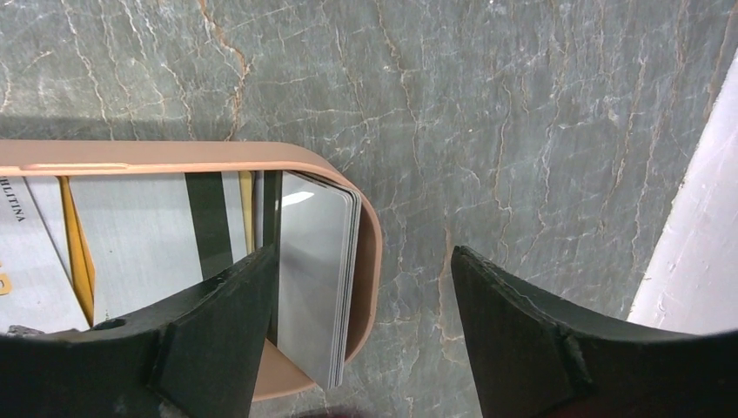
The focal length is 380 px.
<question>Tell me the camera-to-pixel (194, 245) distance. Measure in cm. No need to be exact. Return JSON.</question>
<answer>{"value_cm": 15}</answer>
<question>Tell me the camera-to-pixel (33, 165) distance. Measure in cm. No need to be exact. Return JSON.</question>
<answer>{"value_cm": 10}</answer>
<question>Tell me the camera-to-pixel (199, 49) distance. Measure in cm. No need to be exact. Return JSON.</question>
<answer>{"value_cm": 14}</answer>
